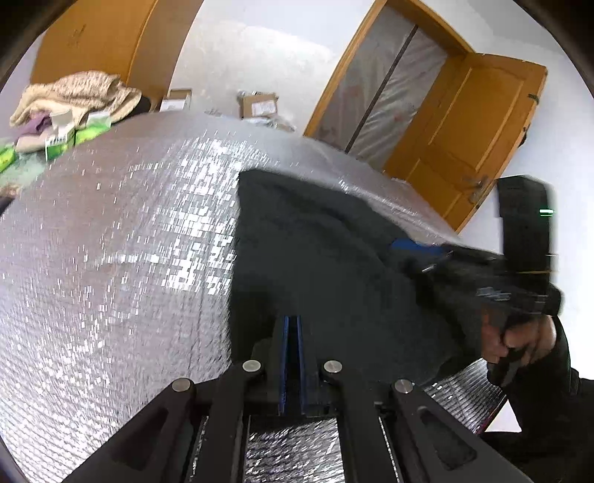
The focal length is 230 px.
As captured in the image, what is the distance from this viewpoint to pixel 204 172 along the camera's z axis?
24.9 centimetres

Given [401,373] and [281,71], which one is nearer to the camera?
[401,373]

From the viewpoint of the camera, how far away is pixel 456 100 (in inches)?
38.56

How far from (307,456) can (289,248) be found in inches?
5.87

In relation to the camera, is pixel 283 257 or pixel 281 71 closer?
pixel 283 257

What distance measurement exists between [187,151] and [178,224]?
6.71 inches

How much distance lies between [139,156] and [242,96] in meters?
1.161

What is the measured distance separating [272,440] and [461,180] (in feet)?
4.617

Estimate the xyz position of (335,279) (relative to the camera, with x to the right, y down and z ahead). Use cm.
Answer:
(3.1, 1.4, 17.0)

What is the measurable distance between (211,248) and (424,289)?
0.202 metres

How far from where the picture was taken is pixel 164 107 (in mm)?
956

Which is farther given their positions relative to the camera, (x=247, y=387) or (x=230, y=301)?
(x=230, y=301)

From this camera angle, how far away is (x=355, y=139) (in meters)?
1.616

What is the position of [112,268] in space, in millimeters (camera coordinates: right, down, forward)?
(-126, 5, 121)

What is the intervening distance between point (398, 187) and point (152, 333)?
0.737 meters

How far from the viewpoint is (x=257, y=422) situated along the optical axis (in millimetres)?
98

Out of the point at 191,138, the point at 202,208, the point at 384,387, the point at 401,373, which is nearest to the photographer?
the point at 384,387

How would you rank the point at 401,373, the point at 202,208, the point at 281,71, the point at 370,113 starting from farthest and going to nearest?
the point at 370,113
the point at 281,71
the point at 202,208
the point at 401,373

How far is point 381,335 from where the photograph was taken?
0.504ft

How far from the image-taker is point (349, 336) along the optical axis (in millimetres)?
144

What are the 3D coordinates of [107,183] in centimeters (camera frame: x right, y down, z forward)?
(-19.9, -8.2, 17.2)

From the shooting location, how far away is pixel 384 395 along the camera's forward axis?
0.064 metres

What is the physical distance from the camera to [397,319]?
0.550 feet
